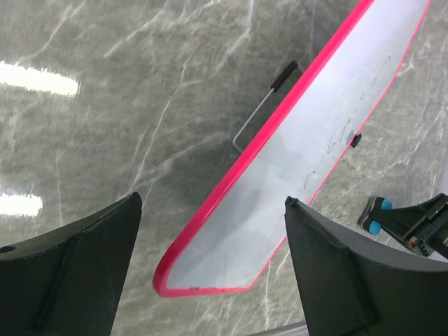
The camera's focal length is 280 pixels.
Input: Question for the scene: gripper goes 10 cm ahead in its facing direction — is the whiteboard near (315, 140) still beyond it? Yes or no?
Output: no
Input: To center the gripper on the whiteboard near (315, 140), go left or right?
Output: right
